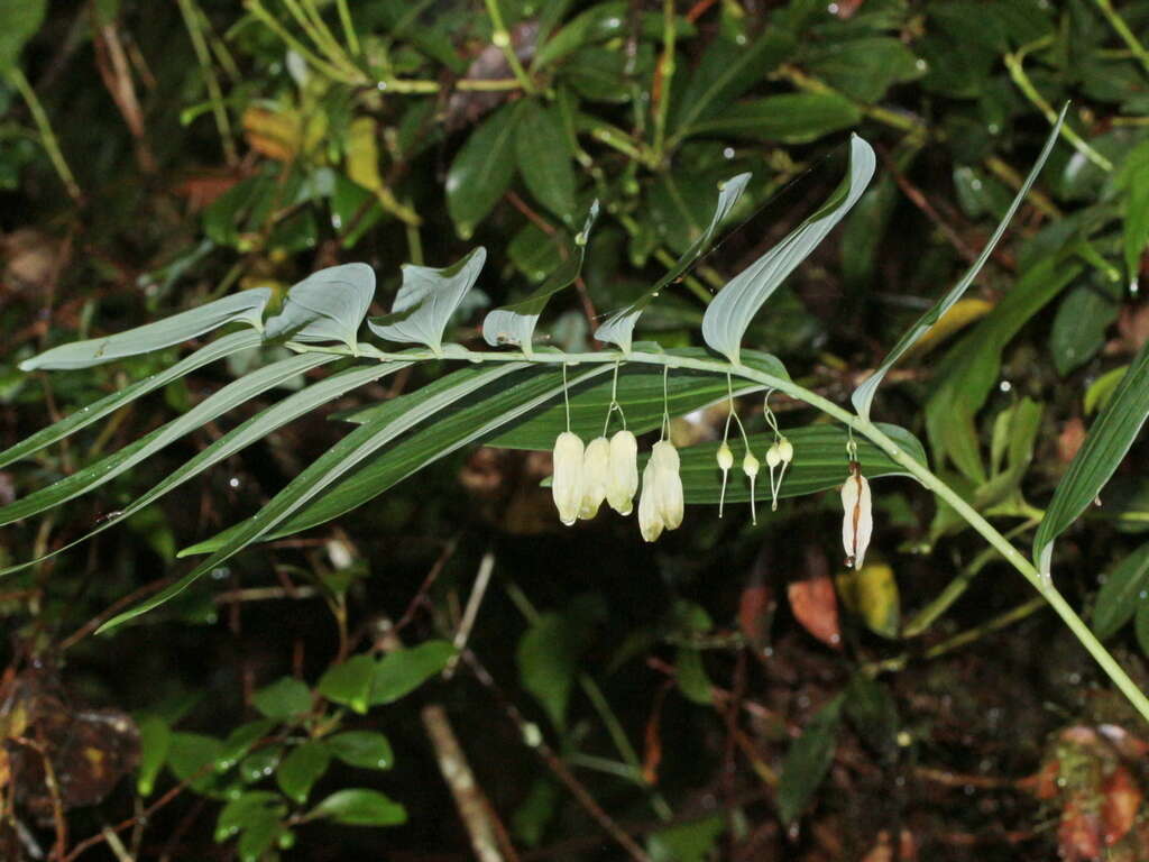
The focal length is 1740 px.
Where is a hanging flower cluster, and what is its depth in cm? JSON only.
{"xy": [594, 475], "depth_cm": 35.6}
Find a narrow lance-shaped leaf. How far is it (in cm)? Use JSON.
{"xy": [428, 442], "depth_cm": 35.6}
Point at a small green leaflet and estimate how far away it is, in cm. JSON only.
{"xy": [956, 291], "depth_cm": 33.9}
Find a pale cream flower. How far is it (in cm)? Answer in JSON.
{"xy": [856, 516], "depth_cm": 35.9}
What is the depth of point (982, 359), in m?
0.50
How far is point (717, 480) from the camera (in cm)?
39.5
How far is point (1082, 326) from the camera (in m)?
0.54
